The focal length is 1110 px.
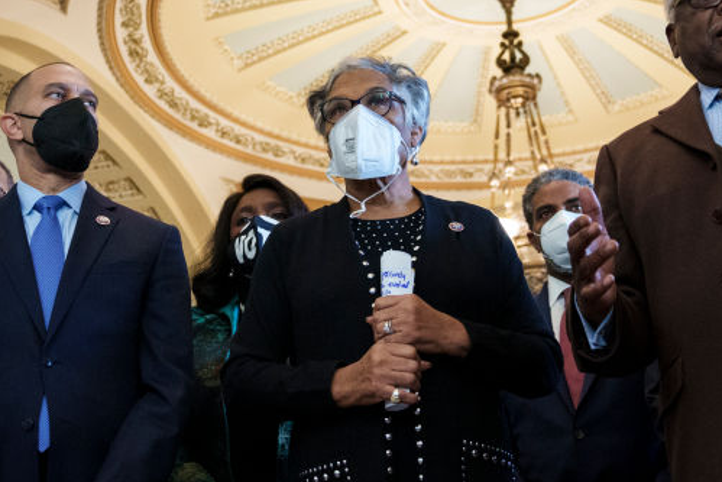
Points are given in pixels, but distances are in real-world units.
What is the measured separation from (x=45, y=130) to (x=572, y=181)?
1582mm

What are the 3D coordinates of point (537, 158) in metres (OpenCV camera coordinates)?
(1.35, -0.63, 8.39)

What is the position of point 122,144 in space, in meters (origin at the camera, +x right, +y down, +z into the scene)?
(-2.03, -0.83, 9.81)

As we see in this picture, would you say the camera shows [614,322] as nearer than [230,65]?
Yes

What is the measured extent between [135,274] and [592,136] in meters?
8.87

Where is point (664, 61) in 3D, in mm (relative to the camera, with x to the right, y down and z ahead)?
(2649, -1571, 9481)

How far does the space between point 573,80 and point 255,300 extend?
8.10 m

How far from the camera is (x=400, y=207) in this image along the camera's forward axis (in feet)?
7.44

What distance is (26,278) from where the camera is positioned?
2.11 metres

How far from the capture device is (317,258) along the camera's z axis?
7.15 ft

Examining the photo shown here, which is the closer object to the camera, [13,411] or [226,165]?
[13,411]

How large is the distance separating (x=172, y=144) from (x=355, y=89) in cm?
789

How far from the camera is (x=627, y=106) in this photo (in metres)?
10.2

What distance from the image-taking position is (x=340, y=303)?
2.11m

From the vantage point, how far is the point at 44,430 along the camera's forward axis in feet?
6.54

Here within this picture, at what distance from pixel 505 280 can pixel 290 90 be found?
25.4ft

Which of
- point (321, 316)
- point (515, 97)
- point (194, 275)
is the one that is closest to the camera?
point (321, 316)

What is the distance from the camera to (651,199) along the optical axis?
183 centimetres

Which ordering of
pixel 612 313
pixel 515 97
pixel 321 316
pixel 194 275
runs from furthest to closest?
pixel 515 97 > pixel 194 275 > pixel 321 316 > pixel 612 313

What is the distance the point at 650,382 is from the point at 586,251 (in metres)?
0.76

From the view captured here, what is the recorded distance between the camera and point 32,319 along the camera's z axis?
2067 mm

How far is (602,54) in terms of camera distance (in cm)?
948

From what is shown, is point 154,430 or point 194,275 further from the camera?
point 194,275
